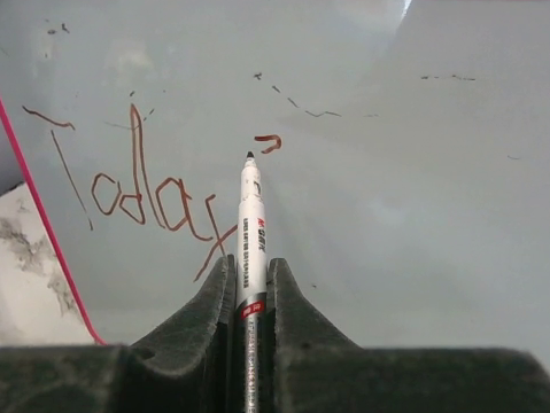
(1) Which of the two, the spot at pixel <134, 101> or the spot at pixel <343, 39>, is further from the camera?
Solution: I think the spot at pixel <134, 101>.
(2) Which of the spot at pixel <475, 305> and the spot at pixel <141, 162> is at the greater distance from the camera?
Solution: The spot at pixel <141, 162> is farther.
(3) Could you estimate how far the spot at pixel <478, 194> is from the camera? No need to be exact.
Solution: I'd say 19 cm.
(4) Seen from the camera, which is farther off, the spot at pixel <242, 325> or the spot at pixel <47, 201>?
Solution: the spot at pixel <47, 201>
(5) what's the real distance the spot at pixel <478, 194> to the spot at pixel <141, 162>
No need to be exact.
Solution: ~18 cm
